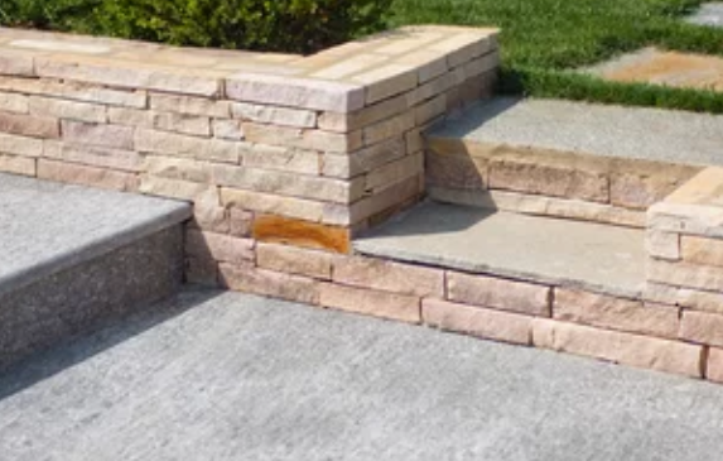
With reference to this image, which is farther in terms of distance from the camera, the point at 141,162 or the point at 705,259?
the point at 141,162

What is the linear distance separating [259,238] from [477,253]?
63 centimetres

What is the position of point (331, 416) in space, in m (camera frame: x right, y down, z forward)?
(-0.07, 0.41, 3.47)

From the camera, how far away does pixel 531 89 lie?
475 cm

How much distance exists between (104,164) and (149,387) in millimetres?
960

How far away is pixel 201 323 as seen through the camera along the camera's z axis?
4.06 meters

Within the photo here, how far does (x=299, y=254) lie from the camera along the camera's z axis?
4133mm

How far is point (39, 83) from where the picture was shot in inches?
176

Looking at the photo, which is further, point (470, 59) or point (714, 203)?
point (470, 59)

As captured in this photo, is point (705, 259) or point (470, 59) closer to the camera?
point (705, 259)

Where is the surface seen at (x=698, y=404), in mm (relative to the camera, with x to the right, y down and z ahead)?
(739, 382, 3438)

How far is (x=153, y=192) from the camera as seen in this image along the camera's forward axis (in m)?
4.36

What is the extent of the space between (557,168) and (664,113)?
58cm

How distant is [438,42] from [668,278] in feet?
4.45

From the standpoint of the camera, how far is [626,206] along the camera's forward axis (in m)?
4.06

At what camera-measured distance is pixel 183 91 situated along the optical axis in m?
4.20

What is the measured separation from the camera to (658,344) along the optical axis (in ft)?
11.8

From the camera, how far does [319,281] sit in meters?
4.12

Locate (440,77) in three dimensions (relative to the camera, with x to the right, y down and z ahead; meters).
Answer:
(0.22, -0.43, 4.40)

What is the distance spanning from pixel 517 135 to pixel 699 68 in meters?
1.12

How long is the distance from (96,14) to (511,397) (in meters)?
2.13
